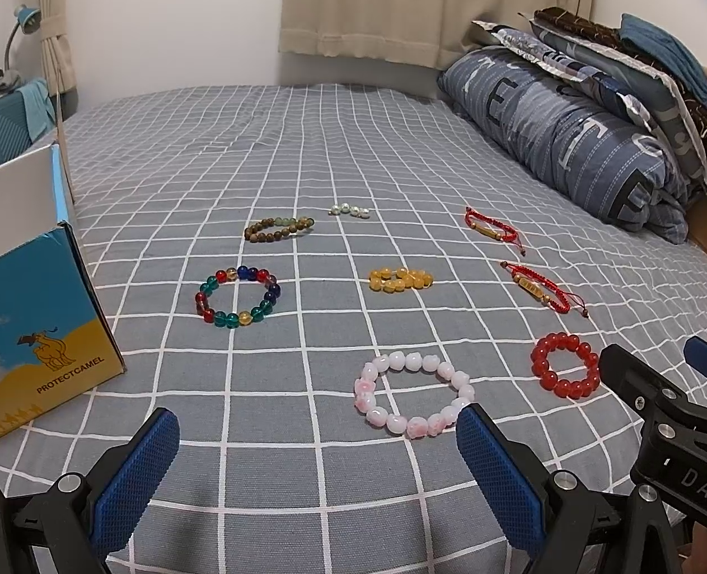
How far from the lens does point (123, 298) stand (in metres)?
0.242

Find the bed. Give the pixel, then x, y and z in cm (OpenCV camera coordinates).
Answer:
[319, 509], at (-1.4, 10.6, 13.9)

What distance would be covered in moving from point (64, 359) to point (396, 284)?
0.256 meters

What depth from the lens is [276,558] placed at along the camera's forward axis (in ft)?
0.385

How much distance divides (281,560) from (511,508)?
0.364 feet

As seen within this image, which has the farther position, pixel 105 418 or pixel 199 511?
pixel 105 418

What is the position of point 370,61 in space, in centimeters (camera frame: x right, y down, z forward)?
(8.5, -82.8, 106.5)

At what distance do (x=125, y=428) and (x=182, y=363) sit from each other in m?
0.060

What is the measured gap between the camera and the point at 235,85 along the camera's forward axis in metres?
1.028

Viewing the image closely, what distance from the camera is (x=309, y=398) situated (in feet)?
0.637

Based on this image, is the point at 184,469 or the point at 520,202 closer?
the point at 184,469

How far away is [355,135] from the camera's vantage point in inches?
30.82

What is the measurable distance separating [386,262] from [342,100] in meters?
0.880

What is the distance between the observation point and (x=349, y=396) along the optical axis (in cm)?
19.9

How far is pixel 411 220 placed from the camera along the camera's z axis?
0.408m

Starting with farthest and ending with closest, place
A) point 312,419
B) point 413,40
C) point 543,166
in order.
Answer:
point 413,40 > point 543,166 > point 312,419

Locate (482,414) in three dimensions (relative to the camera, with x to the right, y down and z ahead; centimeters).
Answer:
(4.3, 4.0, 10.1)

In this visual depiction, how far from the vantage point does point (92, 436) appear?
0.480 ft
